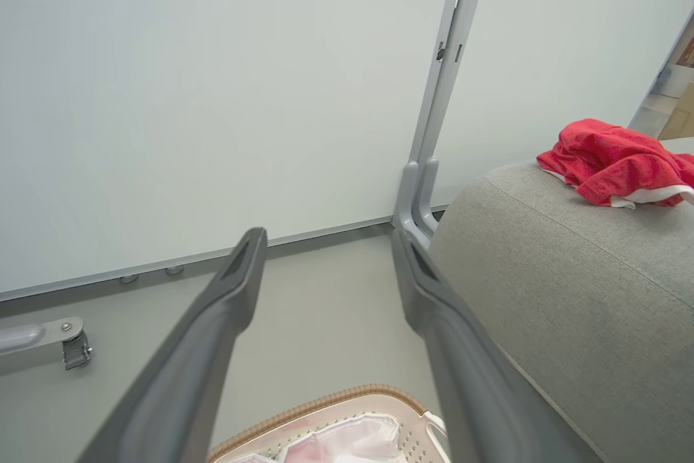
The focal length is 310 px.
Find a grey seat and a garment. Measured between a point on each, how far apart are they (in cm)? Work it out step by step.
Grey seat: pixel (592, 283), depth ≈ 36.4 cm
Garment: pixel (606, 159), depth ≈ 40.8 cm
Offset across the image ≈ 16.9 cm
Depth offset = 40.8 − 36.4 = 4.4 cm
Straight-line distance = √(offset across the image² + depth offset²) = √(16.9² + 4.4²) = 17.5 cm
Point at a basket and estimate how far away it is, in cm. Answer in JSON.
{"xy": [264, 439], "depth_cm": 34.9}
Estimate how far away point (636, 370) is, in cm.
32.3
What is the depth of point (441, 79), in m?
0.683
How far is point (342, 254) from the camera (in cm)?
81.4
